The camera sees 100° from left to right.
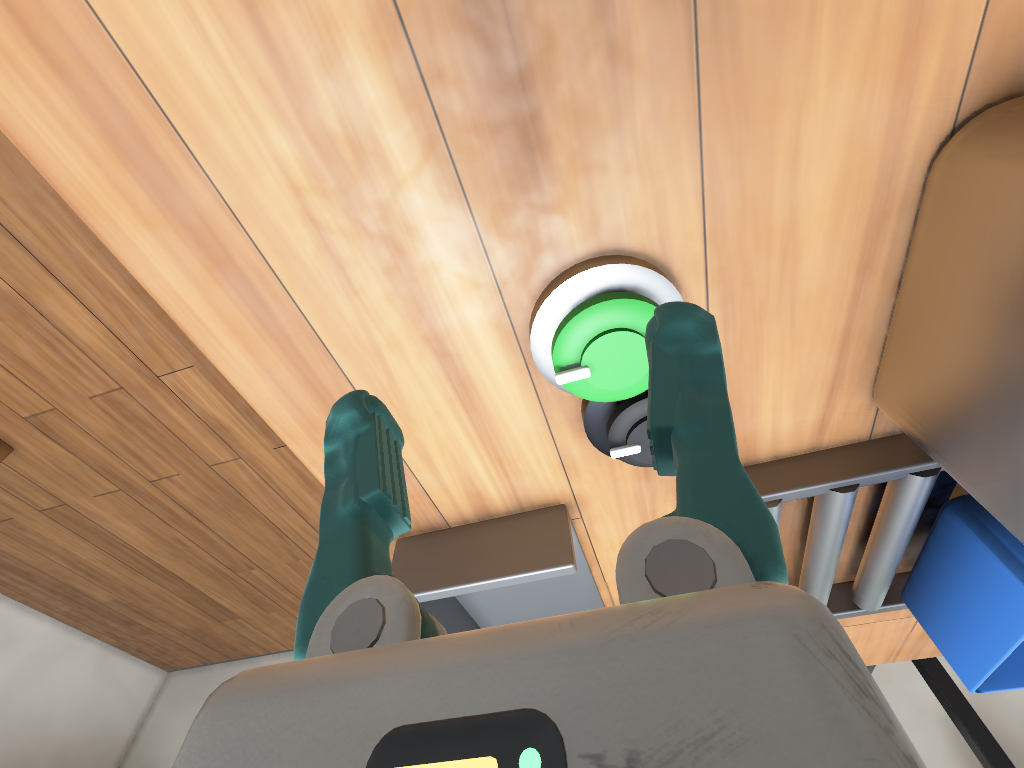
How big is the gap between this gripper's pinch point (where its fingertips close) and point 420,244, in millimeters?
172

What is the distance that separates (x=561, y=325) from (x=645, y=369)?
60mm

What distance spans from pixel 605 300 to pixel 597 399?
7.2 centimetres

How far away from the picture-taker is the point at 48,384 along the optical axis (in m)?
1.305

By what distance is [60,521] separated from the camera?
170.9 centimetres

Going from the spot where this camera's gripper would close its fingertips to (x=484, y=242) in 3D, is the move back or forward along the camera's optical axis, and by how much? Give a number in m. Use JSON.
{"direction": "forward", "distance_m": 0.140}

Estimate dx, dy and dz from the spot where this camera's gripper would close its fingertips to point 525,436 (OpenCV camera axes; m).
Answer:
(0.011, 0.046, 0.241)

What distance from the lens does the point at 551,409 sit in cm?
34.6

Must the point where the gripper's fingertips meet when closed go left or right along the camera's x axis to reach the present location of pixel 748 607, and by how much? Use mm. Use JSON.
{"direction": "right", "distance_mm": 22}

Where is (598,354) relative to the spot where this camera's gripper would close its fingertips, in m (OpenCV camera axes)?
(0.052, -0.016, 0.142)

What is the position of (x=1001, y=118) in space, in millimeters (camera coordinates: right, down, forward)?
(241, -130, 213)

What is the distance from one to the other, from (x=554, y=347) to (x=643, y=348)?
54mm

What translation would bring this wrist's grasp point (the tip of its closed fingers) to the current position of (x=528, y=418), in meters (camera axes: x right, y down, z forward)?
(0.013, 0.030, 0.228)

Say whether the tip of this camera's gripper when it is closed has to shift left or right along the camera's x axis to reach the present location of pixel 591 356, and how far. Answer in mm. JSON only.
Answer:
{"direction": "right", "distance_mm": 48}

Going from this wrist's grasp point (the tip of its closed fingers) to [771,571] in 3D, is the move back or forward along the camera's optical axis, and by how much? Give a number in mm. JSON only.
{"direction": "back", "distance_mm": 64}

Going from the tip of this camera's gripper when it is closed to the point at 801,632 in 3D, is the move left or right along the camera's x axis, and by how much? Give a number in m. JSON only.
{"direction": "right", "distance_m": 0.025}

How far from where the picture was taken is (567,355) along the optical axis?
0.269 metres

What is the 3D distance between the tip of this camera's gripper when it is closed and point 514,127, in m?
0.168

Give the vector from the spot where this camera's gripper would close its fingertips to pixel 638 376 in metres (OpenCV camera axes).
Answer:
(0.080, -0.003, 0.153)

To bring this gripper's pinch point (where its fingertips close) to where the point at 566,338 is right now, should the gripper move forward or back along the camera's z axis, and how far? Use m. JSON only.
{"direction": "forward", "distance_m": 0.140}
